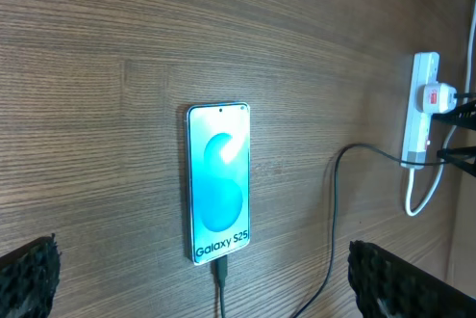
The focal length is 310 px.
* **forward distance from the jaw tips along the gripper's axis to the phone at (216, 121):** 0.186 metres
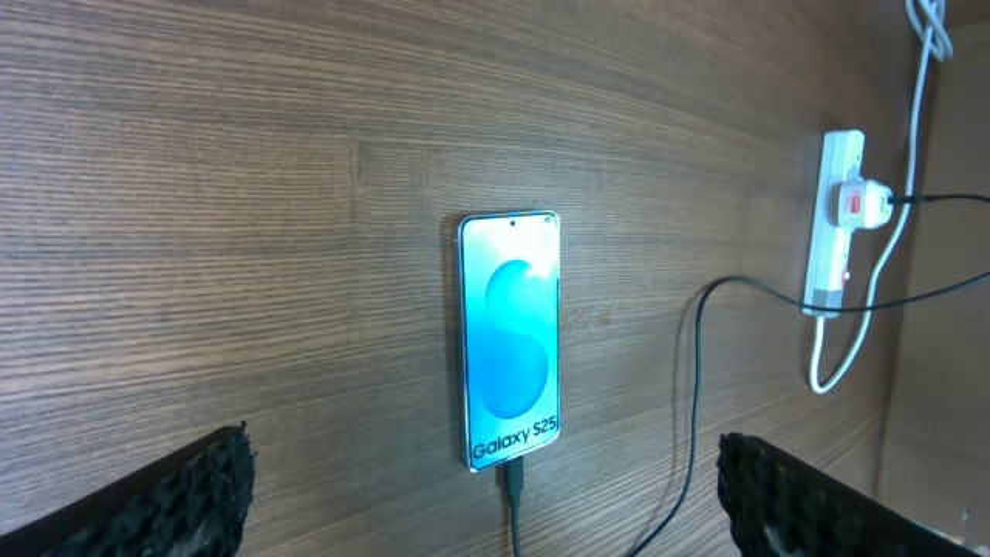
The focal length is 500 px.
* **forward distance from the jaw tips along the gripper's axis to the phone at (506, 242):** 0.186 metres
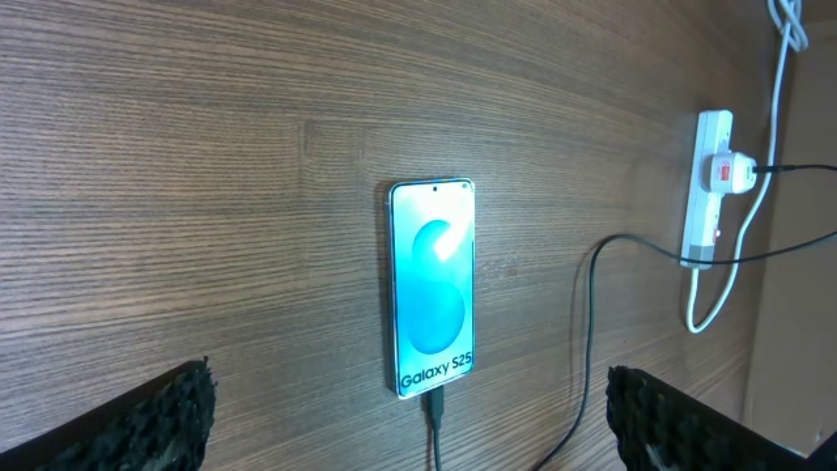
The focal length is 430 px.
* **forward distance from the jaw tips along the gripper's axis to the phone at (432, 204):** 0.188 metres
